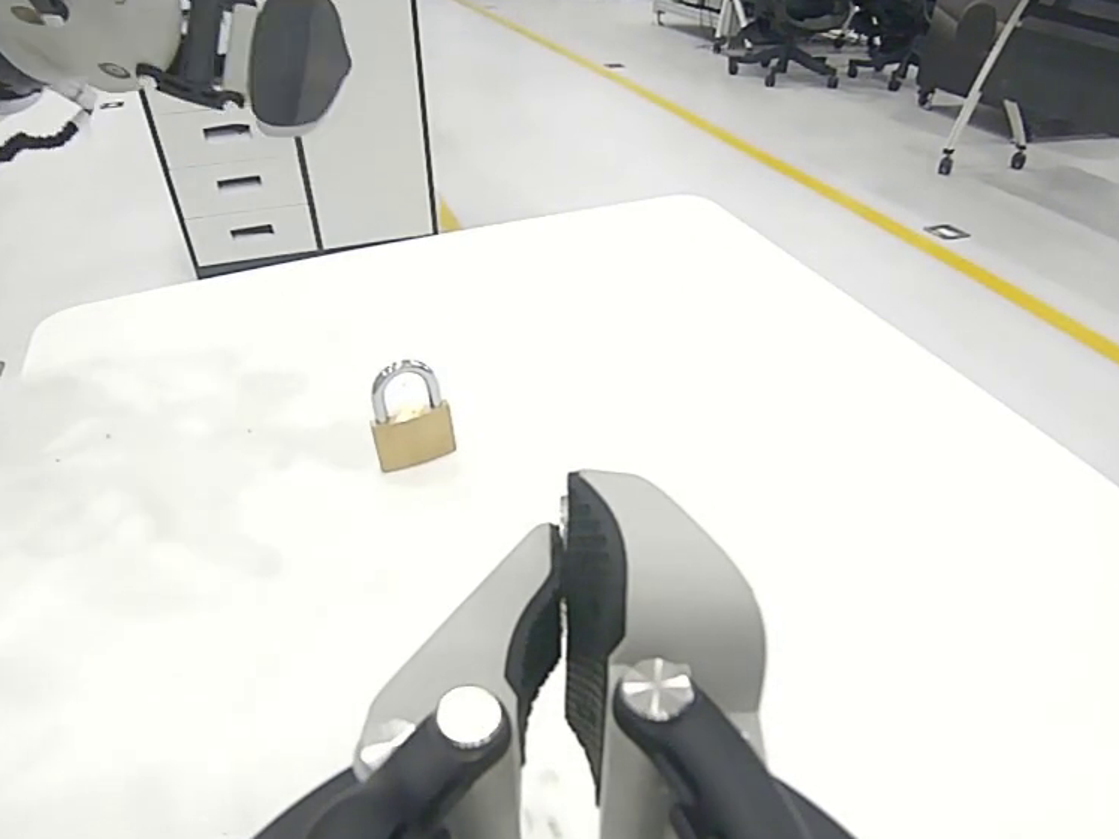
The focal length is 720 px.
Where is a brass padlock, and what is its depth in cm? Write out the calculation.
Location: (409, 434)
Edges: (373, 420), (450, 406)
Span in pixels = sqrt((450 - 373)^2 + (420 - 406)^2) = 78 px
Real span ≈ 4.3 cm
Distance = focal length * real span / span in pixels = 720 * 4.3 / 78 = 39.7 cm
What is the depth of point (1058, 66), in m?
2.523
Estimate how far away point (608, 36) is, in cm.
482.6
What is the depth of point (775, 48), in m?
4.010
